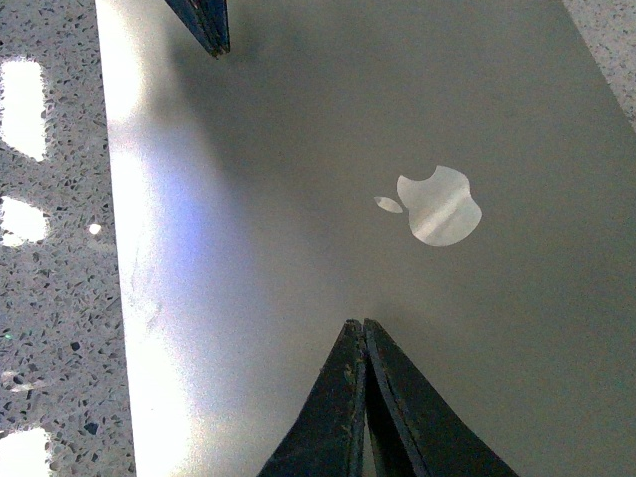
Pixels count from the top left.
Prompt: What depth would a depth sensor at the camera report for the lid @ (298, 149) in centimeters?
Response: About 14.1 cm.

Prompt: Checking: how far is the lid @ (298, 149) from the spot at (407, 166) in centimeters?
Response: 4.0 cm or so.

Prompt: Given 6.1 cm, is the spot at (397, 280) nearer the camera than that? True or false?
Response: false

Prompt: How far back from the lens is the spot at (215, 49) in centimeters?
Response: It's 13.5 cm away.

Prompt: Camera-wise, the spot at (111, 403) or the spot at (500, 101), which is closer?
Response: Closer: the spot at (111, 403)

Prompt: Of the two, the spot at (407, 166) and the spot at (526, 424), which one is farther back?
Response: It's the spot at (407, 166).

Prompt: In the actual world, the spot at (500, 101) is how far from the spot at (397, 280) in centimeters?
Response: The distance is about 9.9 cm.

